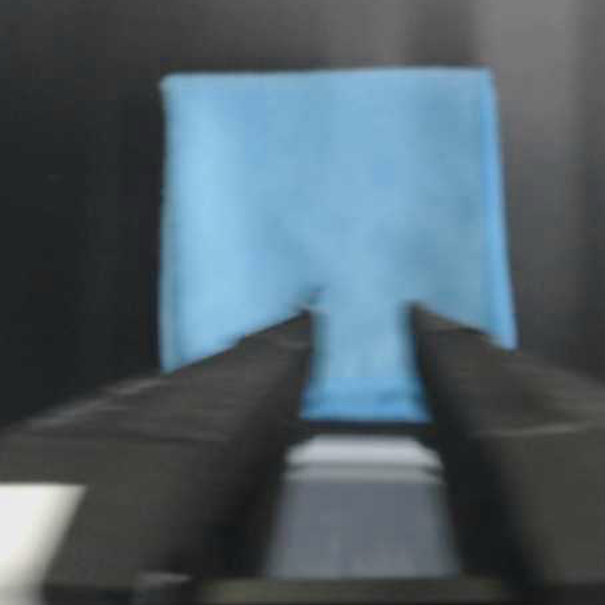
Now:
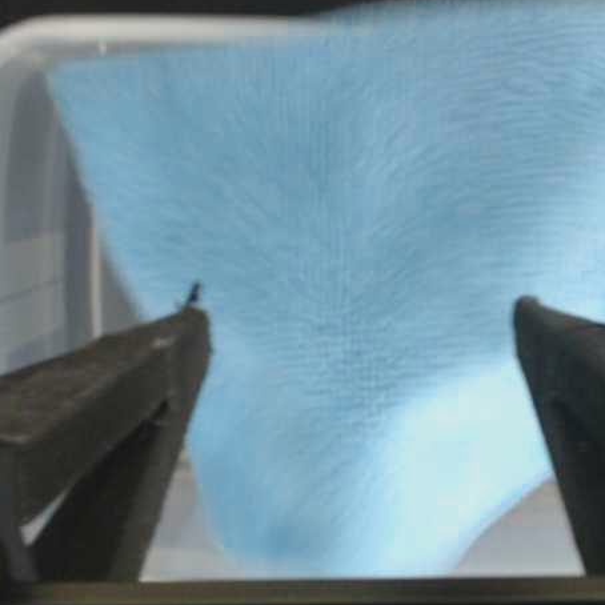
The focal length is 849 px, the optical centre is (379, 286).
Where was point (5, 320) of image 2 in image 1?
out of view
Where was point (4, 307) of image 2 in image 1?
out of view
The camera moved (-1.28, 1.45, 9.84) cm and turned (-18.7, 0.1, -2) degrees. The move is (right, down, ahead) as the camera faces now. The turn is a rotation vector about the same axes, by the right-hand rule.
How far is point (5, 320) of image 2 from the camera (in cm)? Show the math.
Same point in image 1: out of view, so can't triangulate
Depth by eye ≈ 26.9 cm
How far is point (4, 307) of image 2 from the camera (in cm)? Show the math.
Same point in image 1: out of view, so can't triangulate
Depth by eye ≈ 26.8 cm
